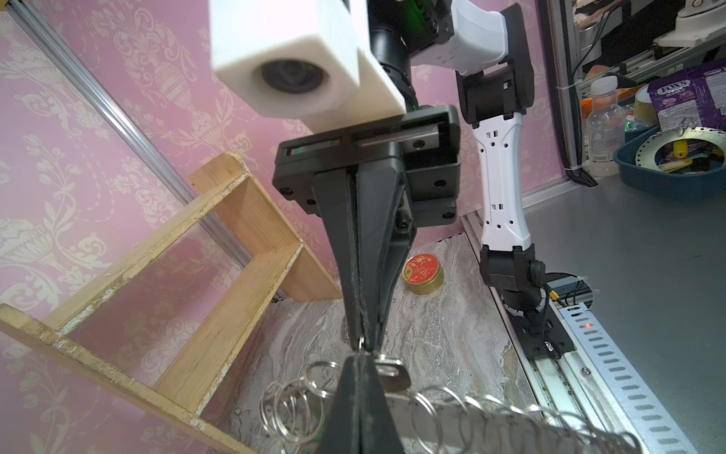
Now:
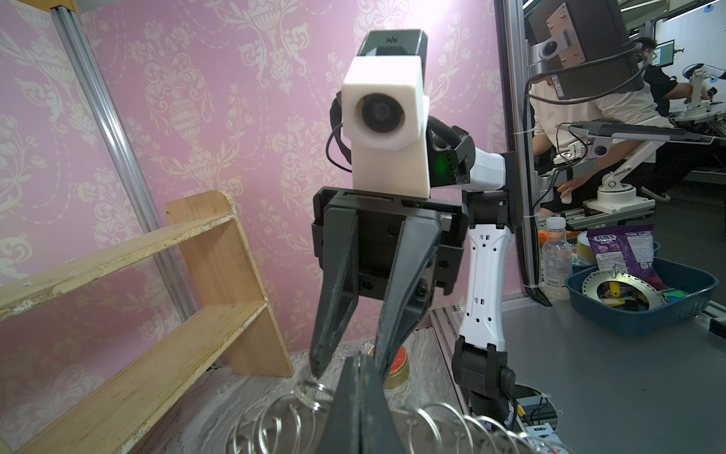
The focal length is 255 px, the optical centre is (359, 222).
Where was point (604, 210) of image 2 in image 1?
[683, 45]
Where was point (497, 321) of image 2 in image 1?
[520, 222]
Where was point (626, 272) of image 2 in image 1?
[699, 125]
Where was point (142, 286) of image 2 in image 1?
[200, 251]
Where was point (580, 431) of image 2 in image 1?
[616, 305]
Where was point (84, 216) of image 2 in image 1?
[130, 205]
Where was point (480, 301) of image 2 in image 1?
[498, 206]
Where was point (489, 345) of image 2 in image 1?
[514, 247]
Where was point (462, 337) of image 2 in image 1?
[485, 246]
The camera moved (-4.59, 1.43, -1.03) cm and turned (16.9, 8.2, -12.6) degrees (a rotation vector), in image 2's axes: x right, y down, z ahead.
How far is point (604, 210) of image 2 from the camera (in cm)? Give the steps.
Match in image 1: (683, 45)
Lens distortion: small, but non-square pixels can throw off triangulation
Depth by eye ≈ 101.4 cm
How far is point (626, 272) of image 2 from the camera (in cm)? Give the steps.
Match in image 1: (699, 125)
Lens distortion: small
Corrected for the turn = (699, 125) rotated by (-16.9, -8.2, 12.6) degrees = (611, 271)
Parallax in x = 611 - 626 = -15 px
Pixels from centre = 611 - 359 = 252 px
Depth = (focal length * move right - pixels from centre * move ahead) / parallax = (255 * (-4.59) - 252 * (-1.03)) / (-15) = (-1170.45 - (-259.56)) / (-15) = -910.89 / (-15) = 60.7 cm
